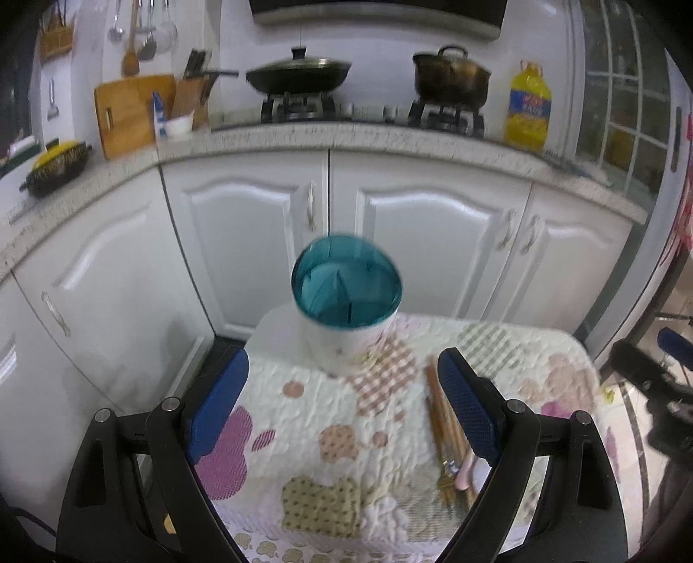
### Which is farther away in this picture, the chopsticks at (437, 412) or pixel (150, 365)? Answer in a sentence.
As for the chopsticks at (437, 412) and pixel (150, 365), the farther away is pixel (150, 365).

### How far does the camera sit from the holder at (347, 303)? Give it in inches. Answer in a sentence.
Seen from the camera, the holder at (347, 303) lies at a depth of 13 in.

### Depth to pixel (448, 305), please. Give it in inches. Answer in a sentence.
The range from the camera to pixel (448, 305) is 27 in.

